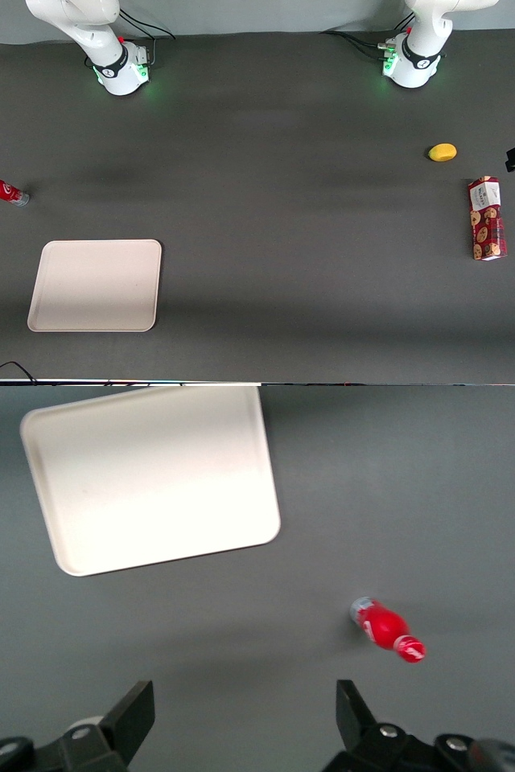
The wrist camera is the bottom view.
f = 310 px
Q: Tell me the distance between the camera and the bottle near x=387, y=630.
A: 388 millimetres
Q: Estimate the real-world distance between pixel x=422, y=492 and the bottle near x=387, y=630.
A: 251 millimetres
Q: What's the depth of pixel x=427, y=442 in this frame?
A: 482 millimetres
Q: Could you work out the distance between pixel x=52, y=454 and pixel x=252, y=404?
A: 325 millimetres
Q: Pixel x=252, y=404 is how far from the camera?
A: 473 millimetres
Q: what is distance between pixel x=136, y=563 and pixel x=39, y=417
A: 267 millimetres
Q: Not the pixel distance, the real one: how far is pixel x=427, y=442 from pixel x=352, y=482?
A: 132 millimetres
